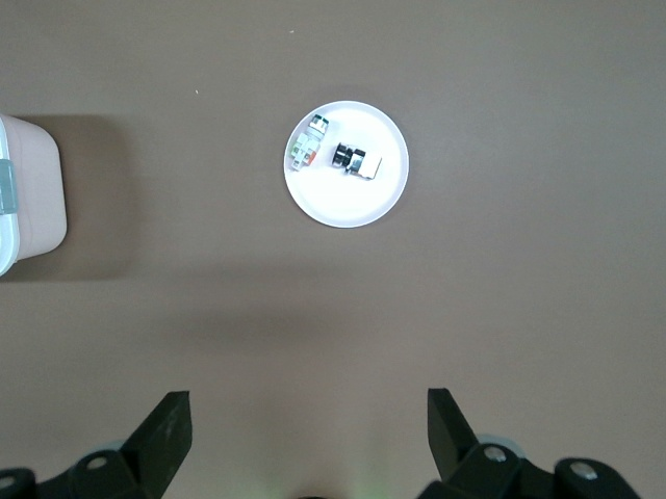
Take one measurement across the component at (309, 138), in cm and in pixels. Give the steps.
Physical span ≈ 8.3 cm
Endpoints: (295, 168), (321, 116)
Apparent span = sqrt((321 - 295)^2 + (168 - 116)^2) = 58 px
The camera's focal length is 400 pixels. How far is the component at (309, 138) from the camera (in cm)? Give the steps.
Distance from the camera = focal length * physical span / apparent span = 400 * 8.3 / 58 = 57.2 cm
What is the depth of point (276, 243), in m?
0.632
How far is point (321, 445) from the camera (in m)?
0.676
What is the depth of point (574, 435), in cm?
66.0
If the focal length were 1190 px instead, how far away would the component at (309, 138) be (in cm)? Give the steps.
Distance from the camera = focal length * physical span / apparent span = 1190 * 8.3 / 58 = 170.3 cm
